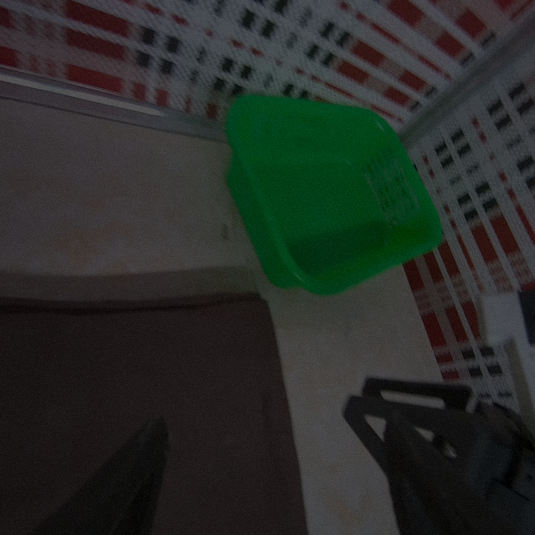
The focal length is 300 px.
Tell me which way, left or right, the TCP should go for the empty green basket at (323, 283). right
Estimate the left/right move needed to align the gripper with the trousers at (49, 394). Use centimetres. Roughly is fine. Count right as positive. -19
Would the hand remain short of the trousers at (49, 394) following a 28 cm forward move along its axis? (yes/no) No.
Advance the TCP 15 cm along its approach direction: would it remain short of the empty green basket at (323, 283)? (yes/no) Yes.
